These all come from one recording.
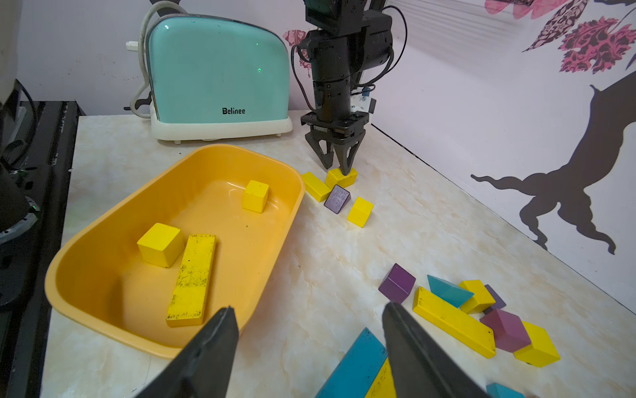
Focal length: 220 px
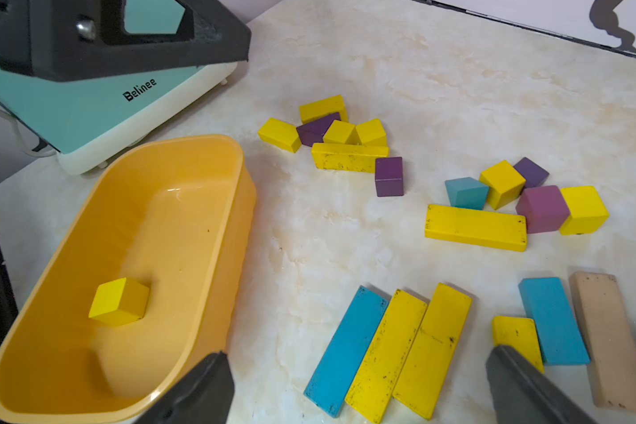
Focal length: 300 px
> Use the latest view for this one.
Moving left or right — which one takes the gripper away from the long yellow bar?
left
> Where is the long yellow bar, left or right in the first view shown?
right
